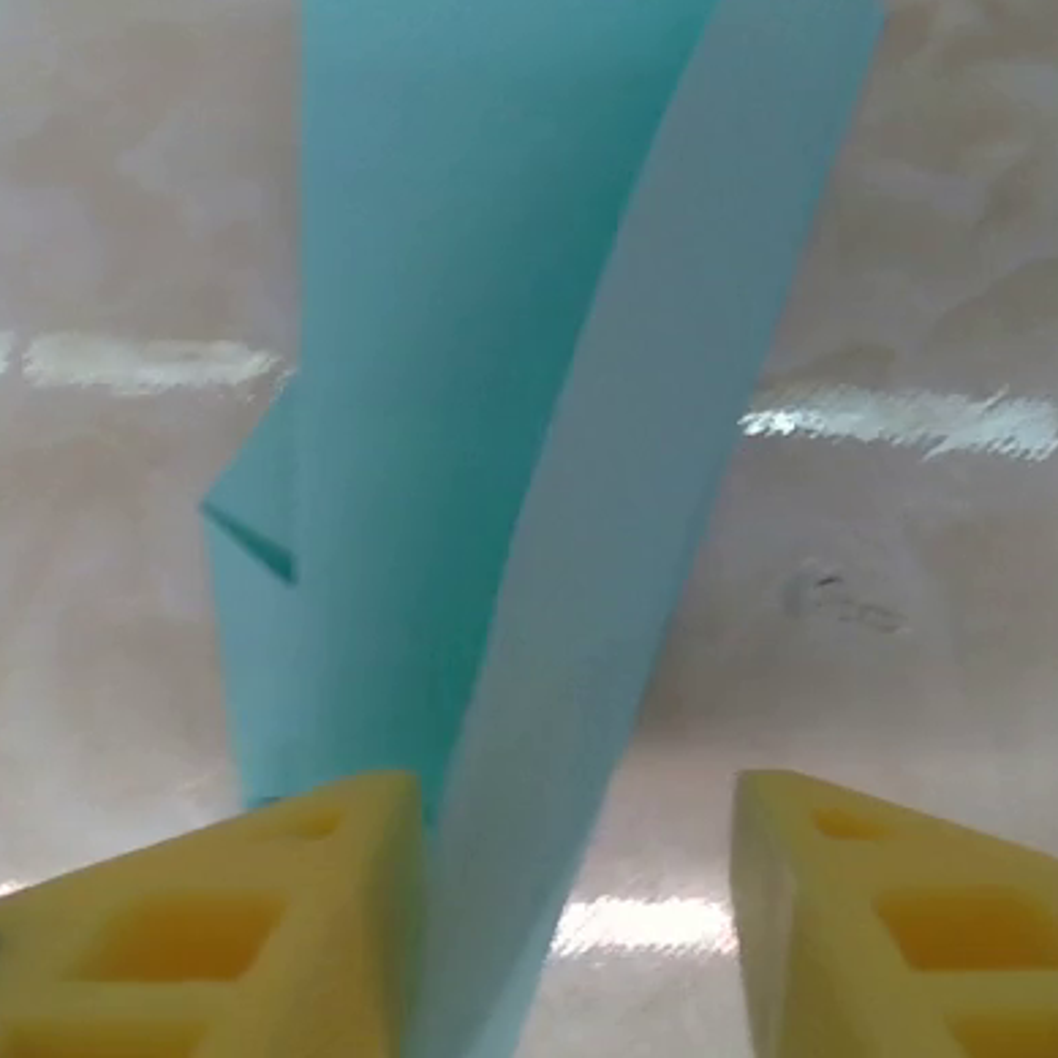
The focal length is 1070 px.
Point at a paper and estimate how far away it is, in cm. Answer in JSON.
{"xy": [564, 159], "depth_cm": 11.8}
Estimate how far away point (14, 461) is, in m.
0.121
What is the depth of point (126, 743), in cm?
12.4
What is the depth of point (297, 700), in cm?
12.1
